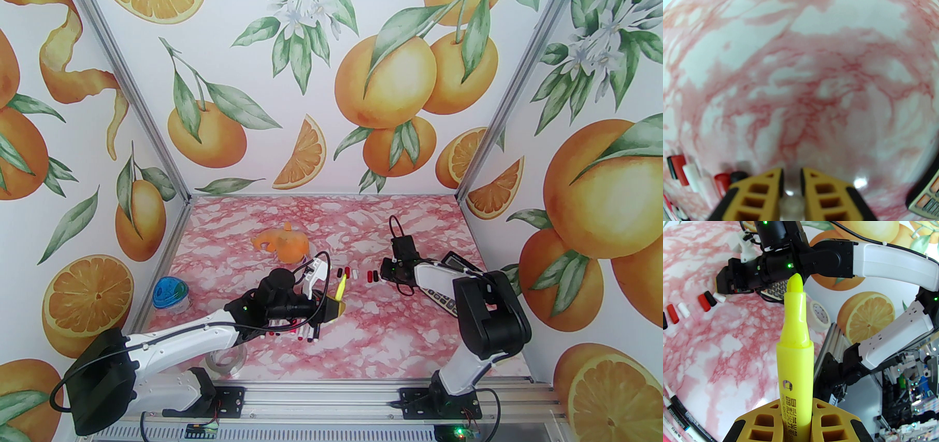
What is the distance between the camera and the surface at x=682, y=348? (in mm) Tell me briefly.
Looking through the camera, the surface at x=682, y=348 is about 190 mm away.
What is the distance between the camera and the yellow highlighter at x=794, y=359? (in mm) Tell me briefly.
Looking through the camera, the yellow highlighter at x=794, y=359 is about 52 mm away.
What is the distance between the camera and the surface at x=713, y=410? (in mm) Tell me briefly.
Looking through the camera, the surface at x=713, y=410 is about 182 mm away.
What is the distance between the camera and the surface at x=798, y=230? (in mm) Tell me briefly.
Looking through the camera, the surface at x=798, y=230 is about 175 mm away.
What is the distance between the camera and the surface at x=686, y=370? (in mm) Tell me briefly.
Looking through the camera, the surface at x=686, y=370 is about 181 mm away.
